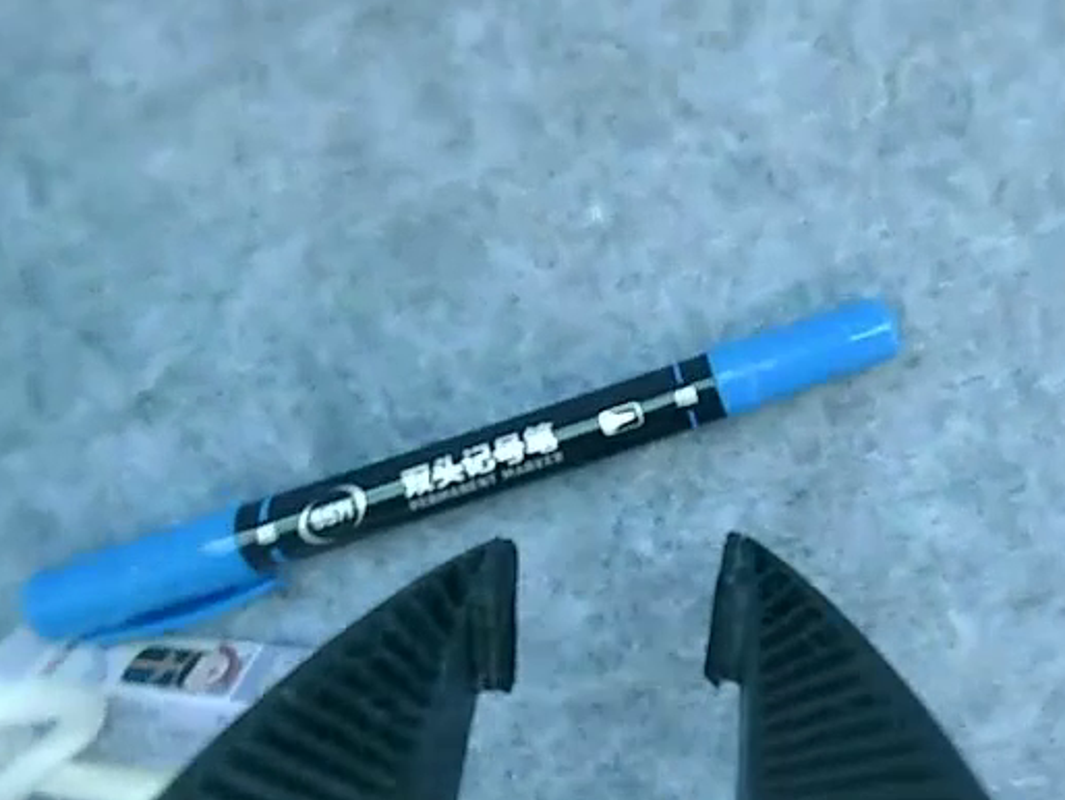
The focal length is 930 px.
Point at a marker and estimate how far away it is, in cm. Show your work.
Position in the image: (177, 577)
Edge pixels: (30, 623), (898, 338)
Apparent size = sqrt((898 - 30)^2 + (623 - 338)^2) = 914 px
True size: about 14.2 cm
Depth = focal length * true size / apparent size = 930 * 14.2 / 914 = 14.4 cm
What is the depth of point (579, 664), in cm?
15.8
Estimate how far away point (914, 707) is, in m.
0.096
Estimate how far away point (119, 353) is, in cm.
14.1
